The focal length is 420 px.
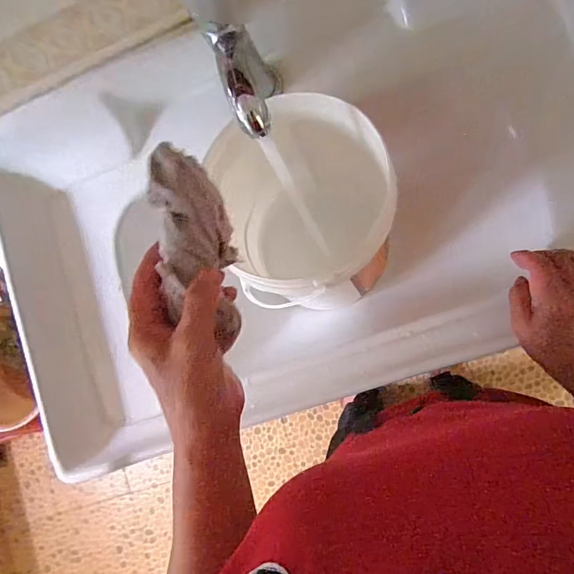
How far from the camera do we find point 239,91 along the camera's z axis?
0.402 meters

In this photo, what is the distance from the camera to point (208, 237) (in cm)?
30.6

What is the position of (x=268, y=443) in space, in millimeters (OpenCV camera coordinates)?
(-58, 515, 1336)

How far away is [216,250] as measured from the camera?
31.3cm

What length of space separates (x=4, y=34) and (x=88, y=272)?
28.2cm

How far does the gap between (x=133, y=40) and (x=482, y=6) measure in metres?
0.404

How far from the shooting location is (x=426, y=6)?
1.645ft

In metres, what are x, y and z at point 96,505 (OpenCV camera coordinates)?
(-0.704, 0.820, 1.568)

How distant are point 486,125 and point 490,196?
8.5 cm

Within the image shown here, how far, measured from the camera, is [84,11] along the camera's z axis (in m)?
0.501

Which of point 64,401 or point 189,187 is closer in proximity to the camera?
point 189,187

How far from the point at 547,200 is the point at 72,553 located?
6.012ft

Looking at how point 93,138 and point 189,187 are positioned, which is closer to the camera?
point 189,187

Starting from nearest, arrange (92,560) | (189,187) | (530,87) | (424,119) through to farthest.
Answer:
(189,187) < (530,87) < (424,119) < (92,560)

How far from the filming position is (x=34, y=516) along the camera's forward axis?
58.90 inches

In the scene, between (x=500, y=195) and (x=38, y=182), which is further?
(x=38, y=182)

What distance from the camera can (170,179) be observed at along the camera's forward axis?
0.939 ft

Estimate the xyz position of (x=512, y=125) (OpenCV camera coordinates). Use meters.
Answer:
(0.272, -0.193, 0.492)

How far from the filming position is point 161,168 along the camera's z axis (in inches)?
11.13

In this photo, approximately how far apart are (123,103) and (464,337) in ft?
1.707

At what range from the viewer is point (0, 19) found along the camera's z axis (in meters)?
0.497

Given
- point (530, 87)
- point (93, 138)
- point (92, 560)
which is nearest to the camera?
point (530, 87)

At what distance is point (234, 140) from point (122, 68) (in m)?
0.173
